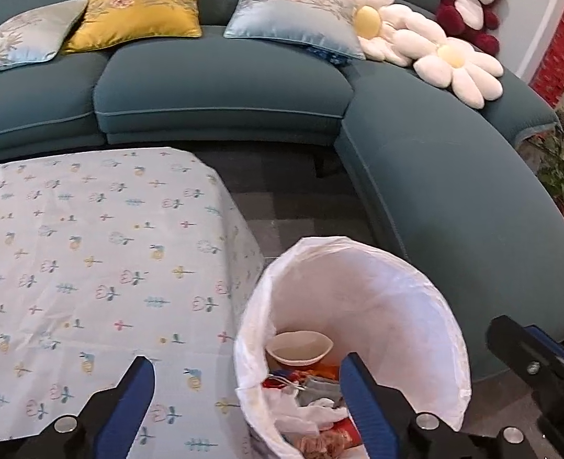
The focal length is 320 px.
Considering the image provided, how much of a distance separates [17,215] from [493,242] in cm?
80.2

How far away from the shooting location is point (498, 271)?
1.693 ft

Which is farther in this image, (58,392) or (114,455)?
(58,392)

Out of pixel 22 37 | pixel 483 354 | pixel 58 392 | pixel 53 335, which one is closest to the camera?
pixel 58 392

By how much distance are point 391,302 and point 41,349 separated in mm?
391

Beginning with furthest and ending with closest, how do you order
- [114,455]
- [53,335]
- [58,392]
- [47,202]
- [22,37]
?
[22,37]
[47,202]
[53,335]
[58,392]
[114,455]

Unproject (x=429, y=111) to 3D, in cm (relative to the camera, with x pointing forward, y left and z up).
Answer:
(85.8, -44.9, 36.4)

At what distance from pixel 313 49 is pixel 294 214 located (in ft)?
1.800

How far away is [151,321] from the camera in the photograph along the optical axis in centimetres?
26.9

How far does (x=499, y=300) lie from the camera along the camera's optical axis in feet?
1.581

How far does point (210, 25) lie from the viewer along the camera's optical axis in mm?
958

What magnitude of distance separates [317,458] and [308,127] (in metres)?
0.823

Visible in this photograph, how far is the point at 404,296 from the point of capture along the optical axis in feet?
1.188

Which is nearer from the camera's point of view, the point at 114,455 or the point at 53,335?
the point at 114,455

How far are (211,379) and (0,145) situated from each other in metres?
0.898

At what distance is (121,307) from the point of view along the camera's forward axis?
269 millimetres

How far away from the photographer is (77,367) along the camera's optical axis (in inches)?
8.70

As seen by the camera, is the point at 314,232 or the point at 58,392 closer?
the point at 58,392

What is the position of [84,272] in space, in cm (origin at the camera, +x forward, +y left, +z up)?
(28.2, 20.0, -3.9)

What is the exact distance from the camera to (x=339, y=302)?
1.339ft

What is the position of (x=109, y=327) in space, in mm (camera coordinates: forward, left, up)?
(254, 157, -86)

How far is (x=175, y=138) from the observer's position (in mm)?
862

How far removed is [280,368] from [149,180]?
0.303 m
